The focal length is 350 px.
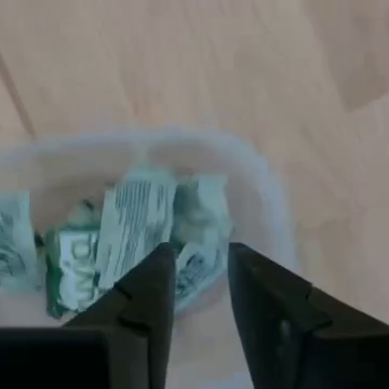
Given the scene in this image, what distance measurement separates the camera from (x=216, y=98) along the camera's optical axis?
0.169 metres

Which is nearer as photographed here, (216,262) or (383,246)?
(216,262)

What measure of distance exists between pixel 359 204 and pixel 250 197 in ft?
0.184

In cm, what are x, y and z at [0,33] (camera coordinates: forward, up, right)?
(15.6, 7.6, -9.2)

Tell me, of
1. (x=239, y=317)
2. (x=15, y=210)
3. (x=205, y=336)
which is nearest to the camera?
(x=239, y=317)

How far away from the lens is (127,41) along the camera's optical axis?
0.535ft

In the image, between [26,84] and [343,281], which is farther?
[343,281]

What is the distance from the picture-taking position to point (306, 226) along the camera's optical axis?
0.179m

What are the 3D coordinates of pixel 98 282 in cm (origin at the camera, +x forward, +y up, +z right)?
(14.4, -3.7, -4.1)

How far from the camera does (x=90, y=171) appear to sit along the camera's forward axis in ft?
0.535

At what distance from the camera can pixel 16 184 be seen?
0.524 feet

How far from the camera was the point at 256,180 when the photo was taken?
17.5cm

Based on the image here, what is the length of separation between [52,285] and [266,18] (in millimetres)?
160

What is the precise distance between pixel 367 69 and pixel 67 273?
6.77 inches

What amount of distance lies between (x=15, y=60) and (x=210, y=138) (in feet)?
0.328

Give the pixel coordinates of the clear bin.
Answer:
(273, 216)

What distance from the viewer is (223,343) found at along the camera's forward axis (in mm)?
168

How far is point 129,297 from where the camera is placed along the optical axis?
0.067 meters
